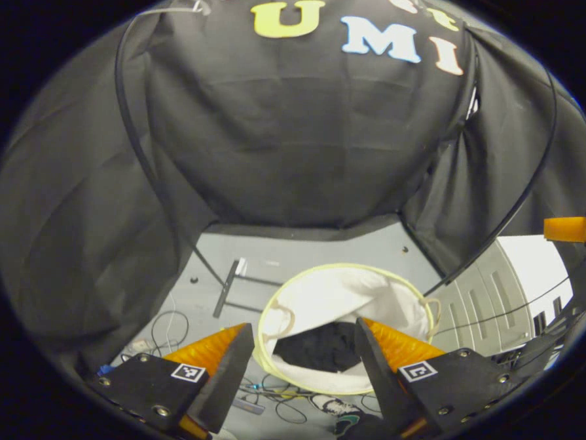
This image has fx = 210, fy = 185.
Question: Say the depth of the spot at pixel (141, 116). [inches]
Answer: About 25.0 inches.

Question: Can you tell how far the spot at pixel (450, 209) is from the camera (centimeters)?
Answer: Roughly 98.0 centimeters.

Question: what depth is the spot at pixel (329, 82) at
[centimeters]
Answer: It's 67.3 centimeters away.

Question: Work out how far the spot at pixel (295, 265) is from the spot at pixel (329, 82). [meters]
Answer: The distance is about 0.986 meters.

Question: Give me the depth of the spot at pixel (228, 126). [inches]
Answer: Estimated at 31.7 inches.

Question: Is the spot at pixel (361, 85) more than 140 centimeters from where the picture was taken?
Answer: No.

